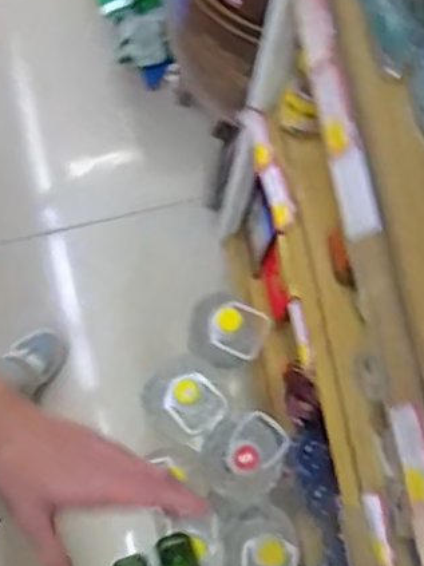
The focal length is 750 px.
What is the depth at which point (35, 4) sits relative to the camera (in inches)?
76.08

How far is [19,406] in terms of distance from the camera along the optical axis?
563 mm

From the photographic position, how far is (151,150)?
5.954 feet

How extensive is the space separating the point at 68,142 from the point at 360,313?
1155 millimetres

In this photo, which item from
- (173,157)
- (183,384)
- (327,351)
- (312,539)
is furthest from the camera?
(173,157)

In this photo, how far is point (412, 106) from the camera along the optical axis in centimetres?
72.7

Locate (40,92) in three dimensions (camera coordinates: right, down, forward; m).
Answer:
(-0.439, -0.484, 1.941)

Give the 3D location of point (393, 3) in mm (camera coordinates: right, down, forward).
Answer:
(157, -243, 687)

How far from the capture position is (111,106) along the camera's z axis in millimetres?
1871

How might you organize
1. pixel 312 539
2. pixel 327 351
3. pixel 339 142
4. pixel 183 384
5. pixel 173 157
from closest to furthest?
1. pixel 339 142
2. pixel 327 351
3. pixel 183 384
4. pixel 312 539
5. pixel 173 157

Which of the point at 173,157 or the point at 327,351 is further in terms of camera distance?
the point at 173,157

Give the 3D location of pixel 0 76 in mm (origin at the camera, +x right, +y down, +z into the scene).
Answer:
(-540, -524, 1933)

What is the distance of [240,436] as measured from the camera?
1.424 meters

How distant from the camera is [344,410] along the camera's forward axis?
39.05 inches

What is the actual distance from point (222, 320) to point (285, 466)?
351 millimetres

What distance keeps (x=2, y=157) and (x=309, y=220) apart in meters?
1.089

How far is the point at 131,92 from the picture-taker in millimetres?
1825

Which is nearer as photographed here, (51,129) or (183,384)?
(183,384)

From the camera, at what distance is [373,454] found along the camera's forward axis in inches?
37.30

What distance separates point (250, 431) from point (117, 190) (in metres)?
0.713

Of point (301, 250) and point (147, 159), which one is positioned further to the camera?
point (147, 159)

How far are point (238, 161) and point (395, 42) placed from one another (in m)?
0.639

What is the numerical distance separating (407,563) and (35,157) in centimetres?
138.4
